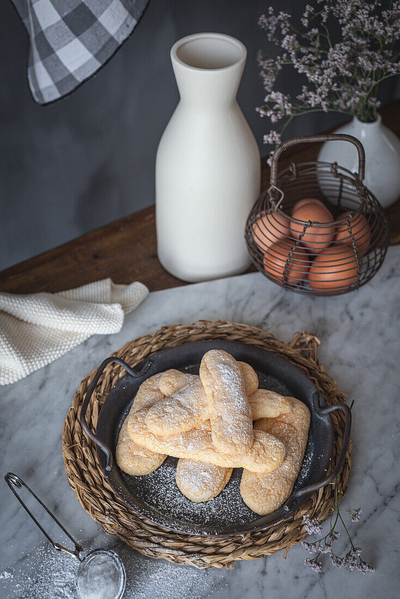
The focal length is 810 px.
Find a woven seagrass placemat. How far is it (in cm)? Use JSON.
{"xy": [156, 533], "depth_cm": 82.3}
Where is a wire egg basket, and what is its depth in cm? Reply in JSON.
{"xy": [317, 226], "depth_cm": 99.6}
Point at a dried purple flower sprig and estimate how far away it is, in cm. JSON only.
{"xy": [330, 539], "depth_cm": 84.1}
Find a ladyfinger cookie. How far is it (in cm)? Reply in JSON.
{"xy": [206, 448], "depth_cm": 83.3}
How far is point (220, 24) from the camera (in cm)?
119.2
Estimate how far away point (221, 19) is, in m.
1.188
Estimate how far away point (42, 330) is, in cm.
105.0
